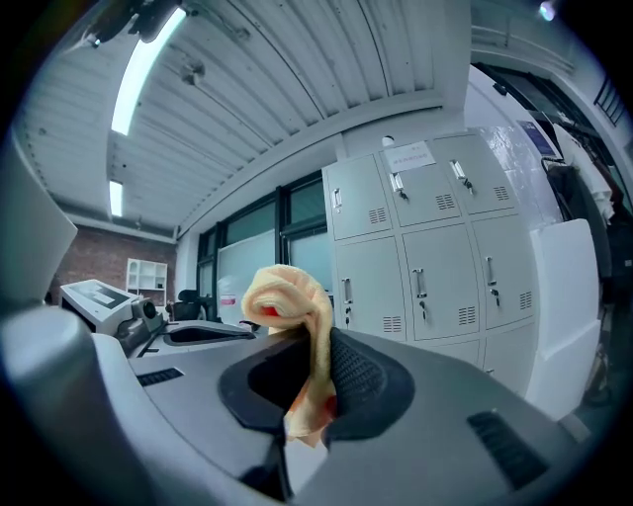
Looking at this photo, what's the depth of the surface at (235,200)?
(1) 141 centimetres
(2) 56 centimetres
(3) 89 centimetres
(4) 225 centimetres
(4) 225 centimetres

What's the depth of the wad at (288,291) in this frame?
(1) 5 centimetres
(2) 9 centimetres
(2) 9 centimetres

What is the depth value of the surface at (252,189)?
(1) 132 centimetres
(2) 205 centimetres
(2) 205 centimetres

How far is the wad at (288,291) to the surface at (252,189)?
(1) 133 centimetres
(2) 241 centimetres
(2) 241 centimetres

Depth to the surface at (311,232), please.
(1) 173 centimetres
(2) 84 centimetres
(1) 173 centimetres

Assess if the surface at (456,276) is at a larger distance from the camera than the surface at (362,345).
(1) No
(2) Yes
(2) Yes

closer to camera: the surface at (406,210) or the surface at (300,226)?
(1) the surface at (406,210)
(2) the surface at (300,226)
(1) the surface at (406,210)

